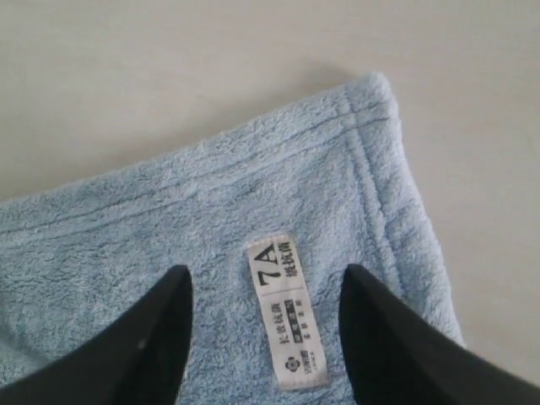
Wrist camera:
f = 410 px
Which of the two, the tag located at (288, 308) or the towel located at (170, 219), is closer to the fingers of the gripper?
the tag

